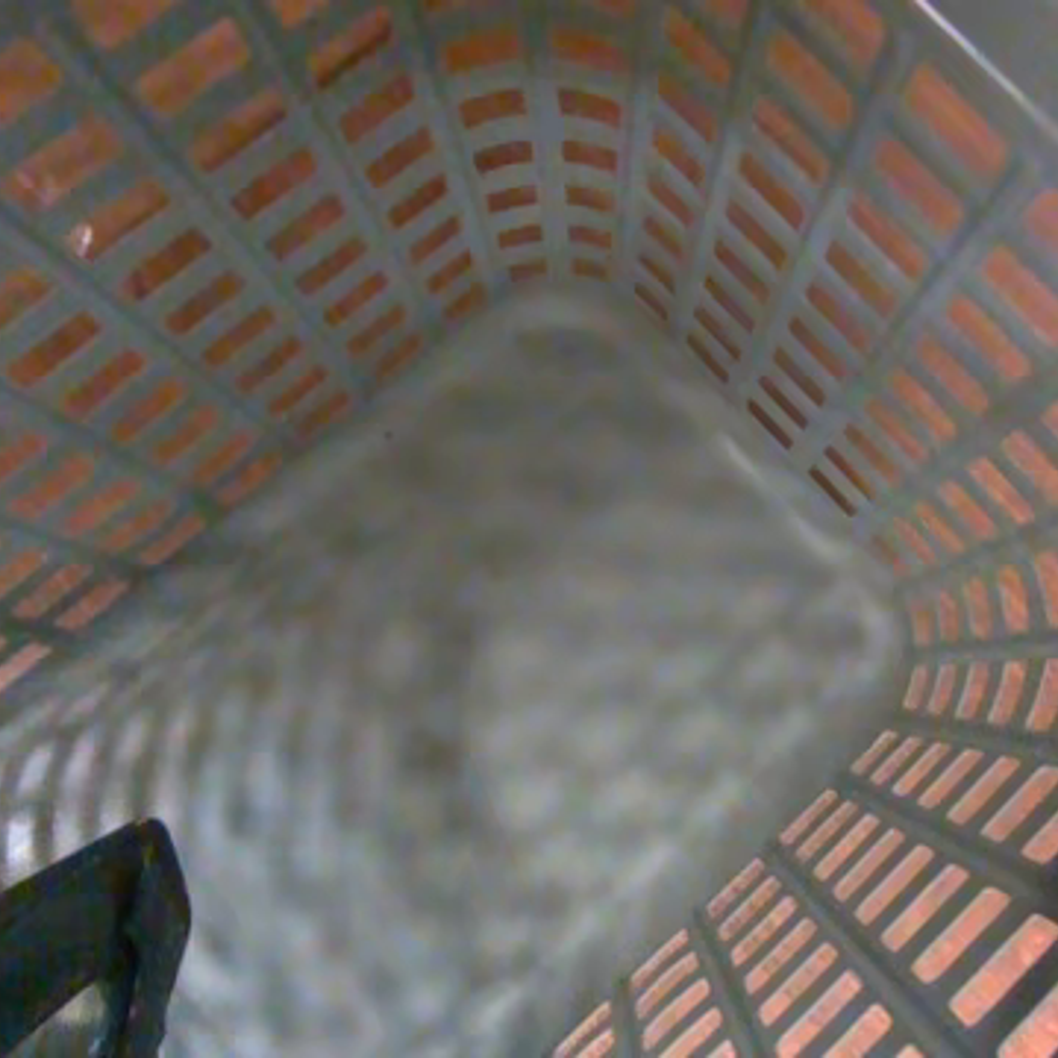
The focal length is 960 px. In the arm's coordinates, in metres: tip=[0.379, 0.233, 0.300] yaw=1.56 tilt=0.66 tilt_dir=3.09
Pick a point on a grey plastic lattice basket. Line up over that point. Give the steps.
Grey plastic lattice basket: at (877, 401)
Going straight down, the gripper lands at: (637, 764)
Gap right in the image ≈ 0.072 m
Gap up in the image ≈ 0.113 m
Image right, in the arm's axes = (cos(yaw), sin(yaw)) = (cos(1.56), sin(1.56)) = (0.011, 1.000)
Image up, in the arm's axes = (-sin(yaw), cos(yaw)) = (-1.000, 0.011)
Move = gap right × image right + gap up × image up = 0.072 × (0.011, 1.000) + 0.113 × (-1.000, 0.011) = (-0.112, 0.073) m
Goal = tip + move = (0.379, 0.233) + (-0.112, 0.073) = (0.267, 0.306) m
Length of the move = √((-0.112)² + 0.073²) = 0.134 m
Lined up before the move (within 0.02 m)? 0.134 ≥ 0.02, so no
